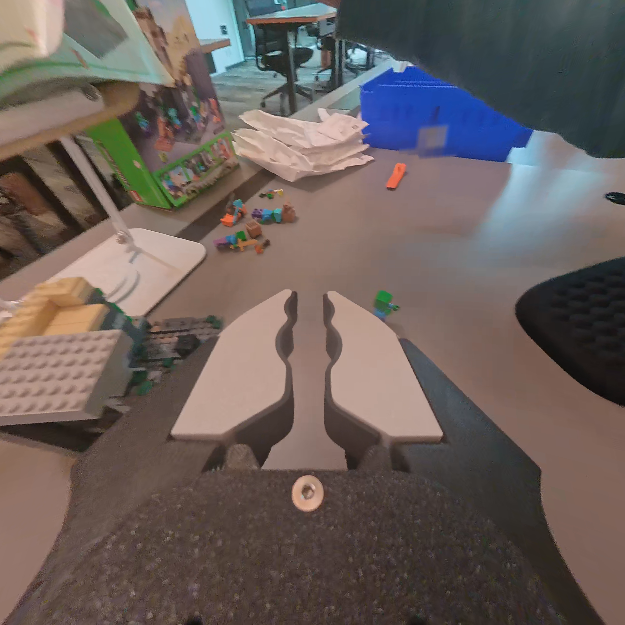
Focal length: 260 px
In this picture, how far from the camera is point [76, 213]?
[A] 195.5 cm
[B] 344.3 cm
[A] 195.5 cm

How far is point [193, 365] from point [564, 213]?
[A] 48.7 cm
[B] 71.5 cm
[A] 48.7 cm

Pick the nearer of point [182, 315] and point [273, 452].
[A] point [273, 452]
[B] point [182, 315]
[A] point [273, 452]

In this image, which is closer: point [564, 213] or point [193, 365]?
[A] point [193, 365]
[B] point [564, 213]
[A] point [193, 365]

